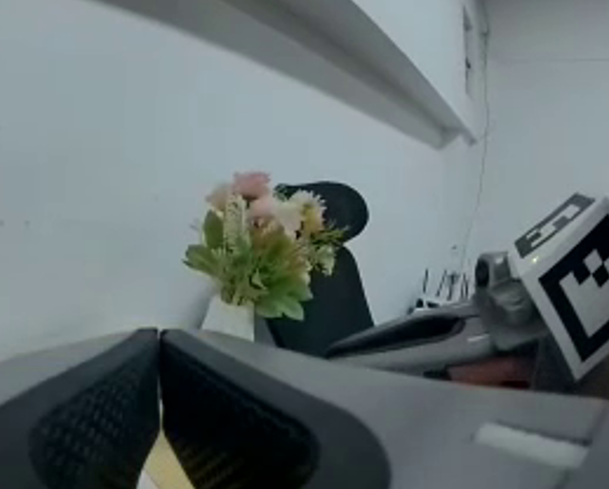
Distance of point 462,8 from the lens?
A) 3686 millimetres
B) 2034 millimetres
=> B
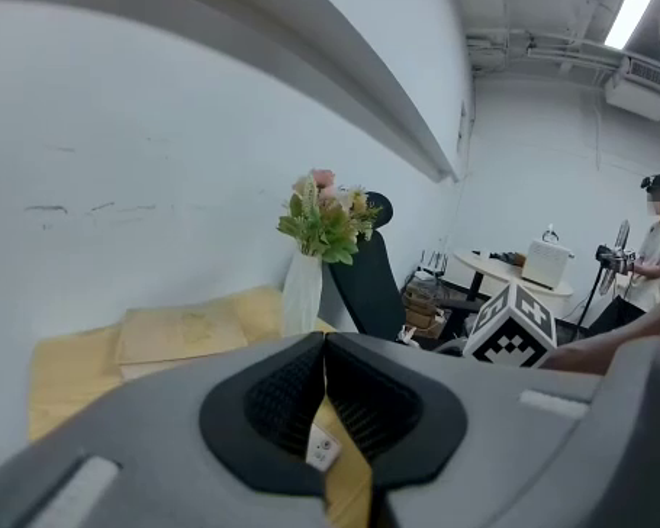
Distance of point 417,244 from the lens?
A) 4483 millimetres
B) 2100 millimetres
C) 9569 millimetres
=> B
